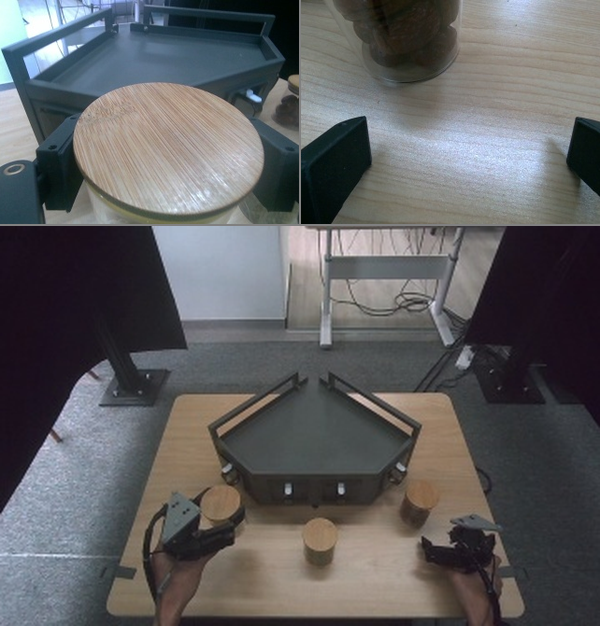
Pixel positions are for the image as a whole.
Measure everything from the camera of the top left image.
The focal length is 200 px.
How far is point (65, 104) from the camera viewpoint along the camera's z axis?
0.192m

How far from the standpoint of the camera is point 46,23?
3145mm

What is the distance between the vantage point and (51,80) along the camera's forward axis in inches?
8.87

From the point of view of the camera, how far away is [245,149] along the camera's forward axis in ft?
0.221

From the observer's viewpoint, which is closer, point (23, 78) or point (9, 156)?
point (23, 78)

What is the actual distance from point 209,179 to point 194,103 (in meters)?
0.039

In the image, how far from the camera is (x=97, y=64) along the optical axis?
275 millimetres

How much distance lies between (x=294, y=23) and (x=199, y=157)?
106.2 centimetres

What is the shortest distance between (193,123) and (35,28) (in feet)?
12.184

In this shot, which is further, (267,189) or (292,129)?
(292,129)

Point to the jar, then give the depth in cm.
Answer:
[168,154], 6.5 cm

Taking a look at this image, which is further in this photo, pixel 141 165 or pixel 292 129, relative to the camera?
pixel 292 129

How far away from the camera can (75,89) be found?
186 millimetres

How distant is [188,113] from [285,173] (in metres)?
0.039

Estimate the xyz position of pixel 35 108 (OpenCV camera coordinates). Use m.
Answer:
(-0.115, -0.003, 0.201)

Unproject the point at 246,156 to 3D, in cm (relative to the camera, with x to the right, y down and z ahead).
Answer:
(3.1, 1.4, 6.5)

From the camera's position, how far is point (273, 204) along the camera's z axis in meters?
0.073

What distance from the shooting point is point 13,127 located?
0.322m
